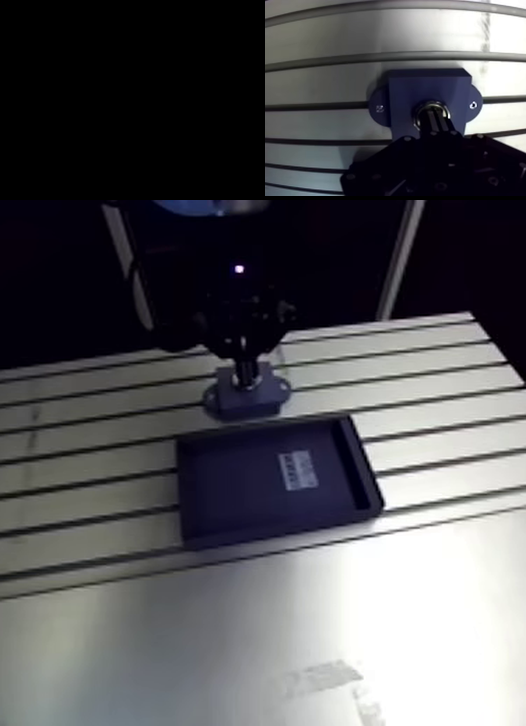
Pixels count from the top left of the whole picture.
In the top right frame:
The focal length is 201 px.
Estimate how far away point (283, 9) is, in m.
0.162
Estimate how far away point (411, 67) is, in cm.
19.2
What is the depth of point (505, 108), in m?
0.214
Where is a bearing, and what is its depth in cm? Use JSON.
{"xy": [425, 106], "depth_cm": 17.7}
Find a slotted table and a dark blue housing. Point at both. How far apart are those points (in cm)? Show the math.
Slotted table: pixel (523, 42), depth: about 17.9 cm
Dark blue housing: pixel (403, 88), depth: about 17.6 cm
Difference across the image: about 14.0 cm
Depth difference = 17.9 - 17.6 = 0.3 cm
Straight-line distance = sqrt(difference across the image^2 + depth difference^2) = sqrt(14.0^2 + 0.3^2) = 14.0 cm
